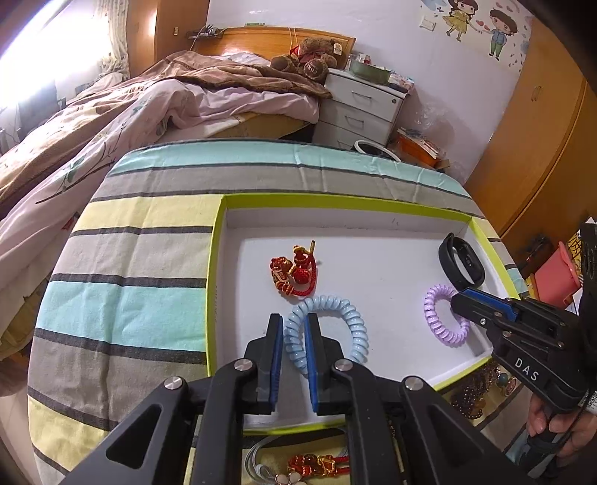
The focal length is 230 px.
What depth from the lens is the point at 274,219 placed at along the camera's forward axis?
18.1 cm

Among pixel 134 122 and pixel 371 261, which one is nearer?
pixel 371 261

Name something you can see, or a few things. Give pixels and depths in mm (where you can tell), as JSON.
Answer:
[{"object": "blue spiral hair tie", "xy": [327, 332]}, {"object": "striped cloth", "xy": [123, 261], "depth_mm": 142}]

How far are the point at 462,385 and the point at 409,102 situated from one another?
1.539 meters

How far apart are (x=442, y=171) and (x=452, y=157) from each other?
0.131m

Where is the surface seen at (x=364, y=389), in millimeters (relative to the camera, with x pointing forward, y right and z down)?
(65, 23, 42)

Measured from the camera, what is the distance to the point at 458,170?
3.924ft

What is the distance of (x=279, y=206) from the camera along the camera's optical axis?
0.575 ft

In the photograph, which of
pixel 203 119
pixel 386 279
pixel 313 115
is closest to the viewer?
pixel 386 279

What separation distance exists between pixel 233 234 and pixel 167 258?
0.056m

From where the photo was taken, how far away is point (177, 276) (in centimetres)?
14.7

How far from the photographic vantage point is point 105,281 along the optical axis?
0.128m

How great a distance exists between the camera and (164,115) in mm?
421

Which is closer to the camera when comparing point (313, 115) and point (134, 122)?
point (134, 122)

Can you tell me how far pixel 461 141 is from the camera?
1058mm

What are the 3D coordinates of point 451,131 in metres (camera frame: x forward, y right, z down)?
(1.048, 1.002, -0.839)

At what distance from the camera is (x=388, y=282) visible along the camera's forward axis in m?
0.174

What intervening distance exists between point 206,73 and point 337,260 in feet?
3.202
